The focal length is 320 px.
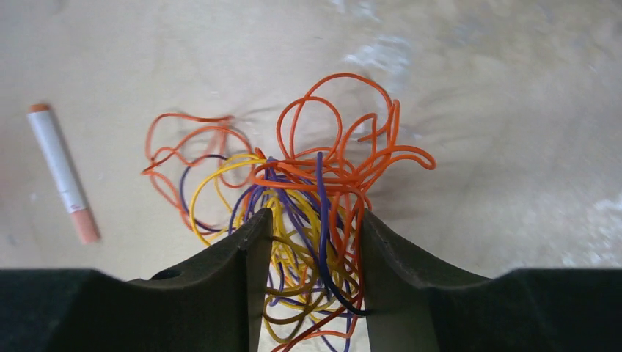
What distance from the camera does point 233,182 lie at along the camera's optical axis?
0.697 feet

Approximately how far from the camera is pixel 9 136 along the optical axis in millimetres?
295

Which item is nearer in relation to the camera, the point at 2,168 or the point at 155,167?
the point at 155,167

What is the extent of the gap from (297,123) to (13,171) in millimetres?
312

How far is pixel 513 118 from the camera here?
0.472 ft

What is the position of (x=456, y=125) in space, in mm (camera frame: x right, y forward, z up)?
(67, 153, 27)

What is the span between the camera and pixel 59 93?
0.25 meters

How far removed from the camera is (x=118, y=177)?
25.4 cm

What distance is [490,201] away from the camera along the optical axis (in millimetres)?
157

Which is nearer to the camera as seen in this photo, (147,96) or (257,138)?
(257,138)

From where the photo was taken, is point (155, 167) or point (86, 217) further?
point (86, 217)

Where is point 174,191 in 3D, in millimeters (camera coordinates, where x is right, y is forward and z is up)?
(-106, 235, -7)

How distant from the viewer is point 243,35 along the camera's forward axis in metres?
0.18

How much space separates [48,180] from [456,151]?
346mm

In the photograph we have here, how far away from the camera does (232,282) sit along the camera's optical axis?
0.08 m

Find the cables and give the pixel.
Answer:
(323, 169)

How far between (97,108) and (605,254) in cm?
32.9

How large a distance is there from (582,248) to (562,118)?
2.45 inches
